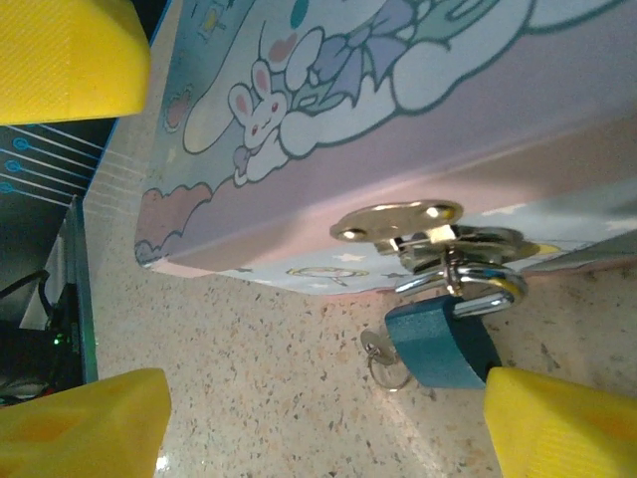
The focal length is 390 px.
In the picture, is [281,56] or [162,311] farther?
[162,311]

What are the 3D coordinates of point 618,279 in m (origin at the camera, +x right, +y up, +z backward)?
(0.070, -0.009, -0.091)

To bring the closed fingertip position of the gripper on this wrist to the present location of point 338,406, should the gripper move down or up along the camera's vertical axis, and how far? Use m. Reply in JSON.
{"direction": "down", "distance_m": 0.024}

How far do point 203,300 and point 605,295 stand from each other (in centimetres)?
19.7

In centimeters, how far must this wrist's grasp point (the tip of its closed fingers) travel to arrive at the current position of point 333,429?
5.6

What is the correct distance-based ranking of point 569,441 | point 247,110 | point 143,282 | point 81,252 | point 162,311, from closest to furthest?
point 569,441 → point 247,110 → point 162,311 → point 143,282 → point 81,252

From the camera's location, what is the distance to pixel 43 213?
614mm

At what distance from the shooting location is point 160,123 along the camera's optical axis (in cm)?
12.7

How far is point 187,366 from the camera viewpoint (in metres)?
0.225

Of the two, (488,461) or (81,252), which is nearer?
(488,461)

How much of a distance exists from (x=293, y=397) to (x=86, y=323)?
1.095 ft

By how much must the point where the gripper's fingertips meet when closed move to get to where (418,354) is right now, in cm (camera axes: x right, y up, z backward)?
(2.4, 0.6, -0.7)

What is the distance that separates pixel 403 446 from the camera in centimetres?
11.9

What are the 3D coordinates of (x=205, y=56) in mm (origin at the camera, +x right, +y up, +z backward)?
(-33, 54, -112)

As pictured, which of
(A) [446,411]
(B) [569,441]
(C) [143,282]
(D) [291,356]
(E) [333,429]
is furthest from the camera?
(C) [143,282]

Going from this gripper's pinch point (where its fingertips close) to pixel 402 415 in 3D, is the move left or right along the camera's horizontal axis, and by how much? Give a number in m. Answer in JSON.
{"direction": "right", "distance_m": 0.025}

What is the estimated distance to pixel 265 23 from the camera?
0.089 m

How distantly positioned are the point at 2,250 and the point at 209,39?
2.261ft

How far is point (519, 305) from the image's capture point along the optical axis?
0.105 m

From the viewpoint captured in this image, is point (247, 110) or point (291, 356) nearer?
point (247, 110)

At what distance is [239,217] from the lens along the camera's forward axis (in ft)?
0.247

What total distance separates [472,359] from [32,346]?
41.9cm

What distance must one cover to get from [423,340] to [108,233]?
0.413 m

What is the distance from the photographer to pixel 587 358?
9.1cm

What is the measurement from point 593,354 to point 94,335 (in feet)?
1.342

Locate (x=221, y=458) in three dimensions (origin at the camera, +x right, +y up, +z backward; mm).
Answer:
(-46, -101, -181)

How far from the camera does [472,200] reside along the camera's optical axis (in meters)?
0.053
